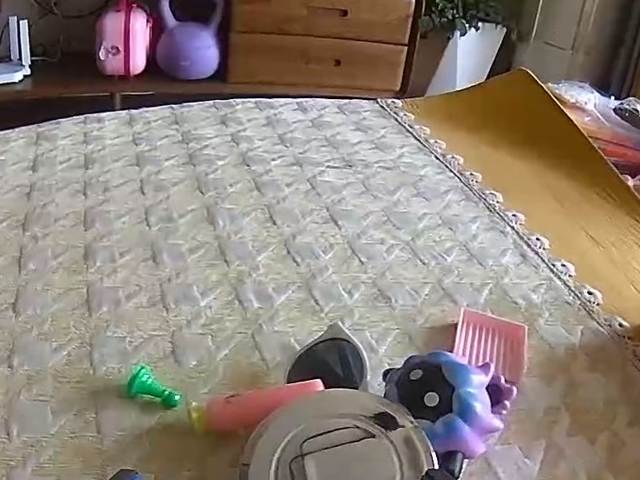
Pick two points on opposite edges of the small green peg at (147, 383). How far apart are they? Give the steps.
Physical size ~ 2.7 cm
Endpoints: (127, 377), (181, 395)
Size in pixels = sqrt((181 - 127)**2 + (395 - 377)**2) = 57 px
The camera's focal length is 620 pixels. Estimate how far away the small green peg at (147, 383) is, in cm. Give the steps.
Depth = focal length * physical size / size in pixels = 620 * 2.7 / 57 = 29.4 cm
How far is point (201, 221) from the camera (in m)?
0.418
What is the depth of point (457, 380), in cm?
25.3
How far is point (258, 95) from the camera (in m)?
1.615
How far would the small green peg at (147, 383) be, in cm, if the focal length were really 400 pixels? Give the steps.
Depth = focal length * physical size / size in pixels = 400 * 2.7 / 57 = 18.9 cm
